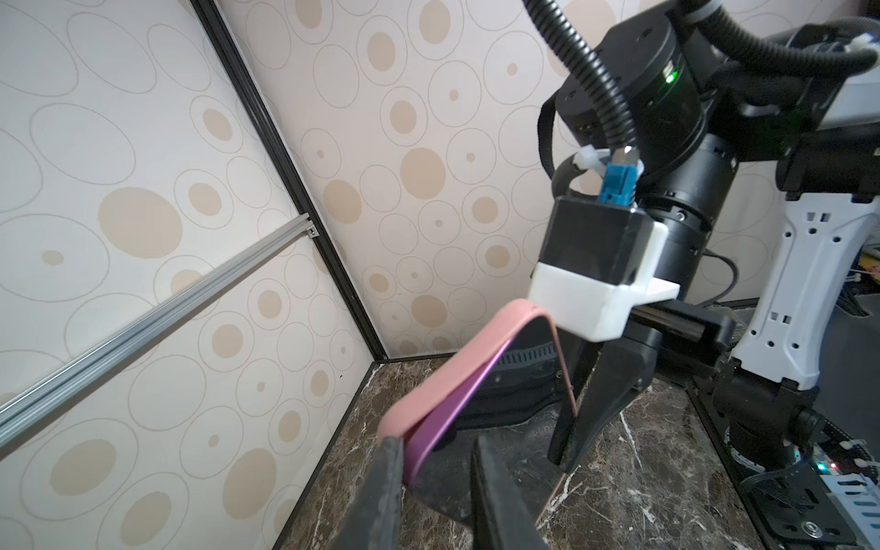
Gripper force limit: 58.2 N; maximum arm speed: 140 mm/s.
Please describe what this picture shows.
A black and white robotic arm holds a thin, round-cornered item with a pink edge above a dark, marble-patterned surface, with circle-patterned panels behind it.
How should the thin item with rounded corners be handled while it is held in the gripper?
It should be held firmly but gently by its edges so that it is neither bent nor dropped.
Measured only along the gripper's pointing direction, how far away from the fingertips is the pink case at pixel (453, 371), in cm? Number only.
1.3
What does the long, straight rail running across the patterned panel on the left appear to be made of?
It appears to be made of a silvery metal, possibly aluminium.
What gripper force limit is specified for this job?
58.2 N
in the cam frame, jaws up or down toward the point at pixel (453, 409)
up
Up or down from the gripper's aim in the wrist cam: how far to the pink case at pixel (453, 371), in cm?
1.8 up
